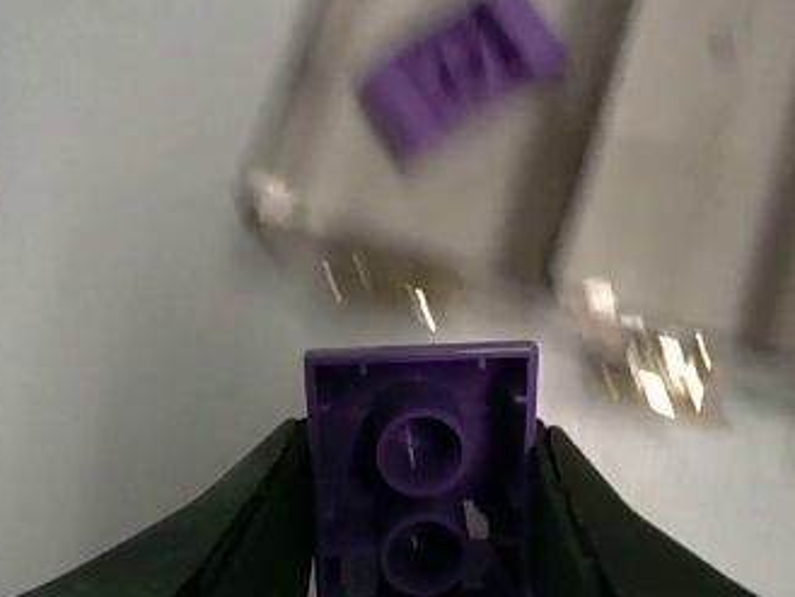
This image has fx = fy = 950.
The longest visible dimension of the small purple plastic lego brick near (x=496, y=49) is 60 mm.
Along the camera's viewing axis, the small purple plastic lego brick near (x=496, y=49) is 286 mm out.
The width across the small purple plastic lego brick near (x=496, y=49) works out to 29 mm.
